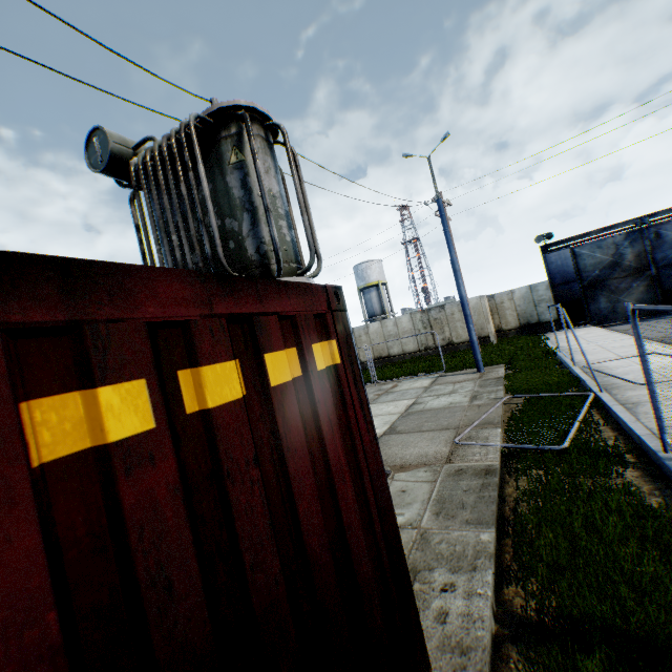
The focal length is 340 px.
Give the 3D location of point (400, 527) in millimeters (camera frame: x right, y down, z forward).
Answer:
(869, 2578, 4520)

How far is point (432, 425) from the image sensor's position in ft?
28.3

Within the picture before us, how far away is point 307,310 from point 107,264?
3.69ft

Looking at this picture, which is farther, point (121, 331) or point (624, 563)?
point (624, 563)

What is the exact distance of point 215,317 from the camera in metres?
1.40

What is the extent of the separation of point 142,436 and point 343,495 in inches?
50.2

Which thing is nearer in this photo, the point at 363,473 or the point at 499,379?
the point at 363,473

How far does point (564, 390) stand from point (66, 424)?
11.1m

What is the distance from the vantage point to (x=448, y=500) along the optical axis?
492cm

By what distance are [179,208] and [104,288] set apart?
460 cm

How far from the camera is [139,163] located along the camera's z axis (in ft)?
17.3

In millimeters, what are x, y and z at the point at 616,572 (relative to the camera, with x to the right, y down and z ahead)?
(2441, 2058, 2920)

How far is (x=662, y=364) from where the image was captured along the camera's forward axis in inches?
364

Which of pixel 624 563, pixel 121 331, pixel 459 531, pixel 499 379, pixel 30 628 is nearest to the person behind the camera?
pixel 30 628

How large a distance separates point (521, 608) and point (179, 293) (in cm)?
393

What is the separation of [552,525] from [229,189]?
6146 millimetres

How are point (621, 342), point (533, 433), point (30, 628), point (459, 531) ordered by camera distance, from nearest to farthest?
point (30, 628)
point (459, 531)
point (533, 433)
point (621, 342)

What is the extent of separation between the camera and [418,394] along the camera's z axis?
13.0 metres

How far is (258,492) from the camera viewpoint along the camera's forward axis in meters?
1.39

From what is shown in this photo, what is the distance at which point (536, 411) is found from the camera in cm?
780

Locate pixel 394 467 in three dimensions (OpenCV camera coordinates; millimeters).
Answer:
(1136, 2569, 6551)

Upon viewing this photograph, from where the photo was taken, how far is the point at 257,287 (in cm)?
168

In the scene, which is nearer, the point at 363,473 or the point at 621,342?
the point at 363,473
